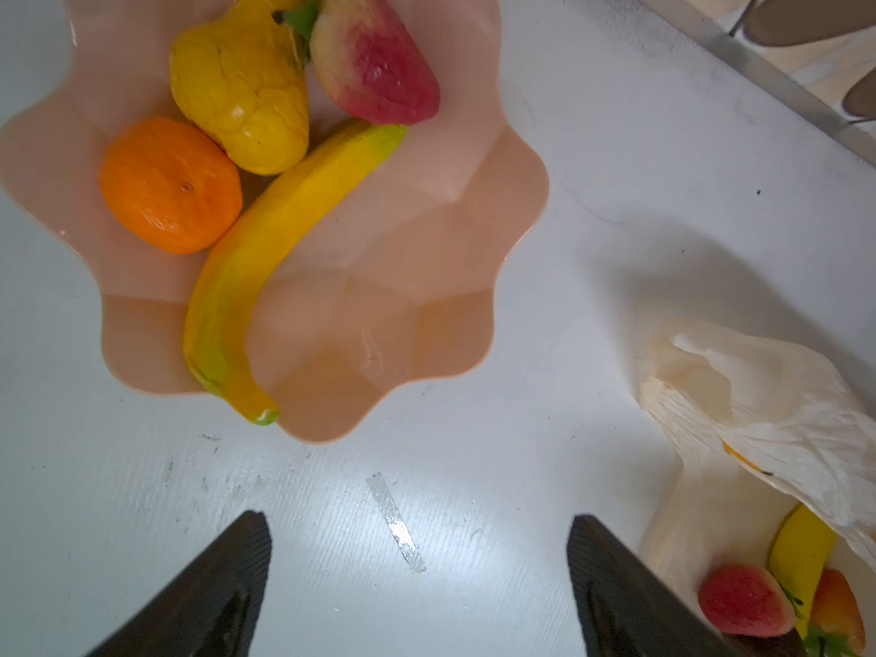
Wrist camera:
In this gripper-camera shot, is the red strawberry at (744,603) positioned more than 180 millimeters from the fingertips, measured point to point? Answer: Yes.
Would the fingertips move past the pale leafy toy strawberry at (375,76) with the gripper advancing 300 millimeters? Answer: Yes.
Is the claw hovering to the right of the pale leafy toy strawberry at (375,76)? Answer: Yes.
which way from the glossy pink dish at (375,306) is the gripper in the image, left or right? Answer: Right.
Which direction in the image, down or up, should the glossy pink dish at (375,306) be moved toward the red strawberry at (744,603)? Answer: Down.
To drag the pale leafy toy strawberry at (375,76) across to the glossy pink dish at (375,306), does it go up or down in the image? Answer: Down.
